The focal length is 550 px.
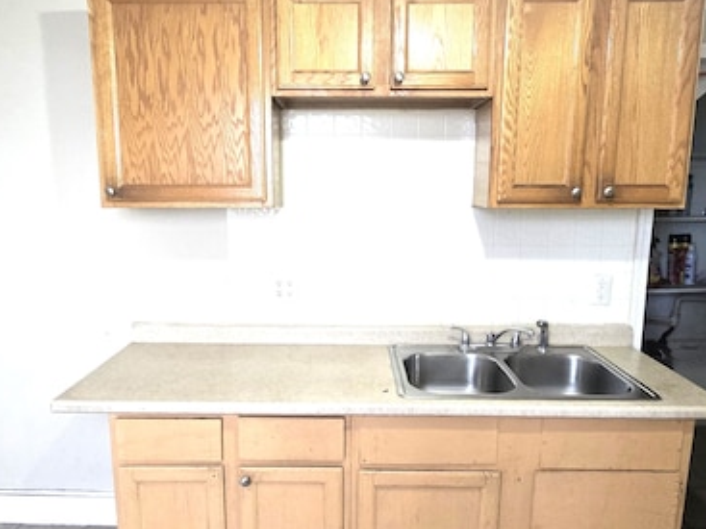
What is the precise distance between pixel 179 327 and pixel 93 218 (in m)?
0.58

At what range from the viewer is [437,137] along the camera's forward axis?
2198 millimetres

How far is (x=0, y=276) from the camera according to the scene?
2286mm

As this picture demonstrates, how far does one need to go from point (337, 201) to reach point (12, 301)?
57.3 inches

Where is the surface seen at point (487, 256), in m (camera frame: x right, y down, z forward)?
(0.55, -0.03, 2.27)

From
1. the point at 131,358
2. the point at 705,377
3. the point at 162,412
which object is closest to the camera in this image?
the point at 162,412

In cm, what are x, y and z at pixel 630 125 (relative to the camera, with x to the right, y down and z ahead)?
(93, -46, 188)

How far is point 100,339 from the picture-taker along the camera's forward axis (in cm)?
232

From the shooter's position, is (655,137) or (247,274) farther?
(247,274)

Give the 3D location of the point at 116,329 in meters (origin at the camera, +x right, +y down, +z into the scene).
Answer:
(-1.02, 0.28, 2.31)

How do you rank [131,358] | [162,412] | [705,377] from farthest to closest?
[705,377] → [131,358] → [162,412]

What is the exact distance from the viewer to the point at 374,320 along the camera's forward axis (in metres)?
2.29

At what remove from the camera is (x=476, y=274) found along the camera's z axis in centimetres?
227

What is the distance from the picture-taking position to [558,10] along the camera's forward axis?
6.01ft

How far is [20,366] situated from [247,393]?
128 cm

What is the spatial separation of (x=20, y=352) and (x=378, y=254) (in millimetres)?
1604

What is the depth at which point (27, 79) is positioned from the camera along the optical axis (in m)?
2.20

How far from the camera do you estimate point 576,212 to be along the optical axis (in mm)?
2248

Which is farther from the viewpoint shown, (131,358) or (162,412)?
(131,358)

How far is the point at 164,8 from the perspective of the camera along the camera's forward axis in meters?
1.83

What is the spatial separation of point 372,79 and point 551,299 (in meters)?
1.16

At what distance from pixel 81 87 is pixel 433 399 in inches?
72.1

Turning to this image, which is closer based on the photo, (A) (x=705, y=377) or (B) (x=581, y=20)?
(B) (x=581, y=20)
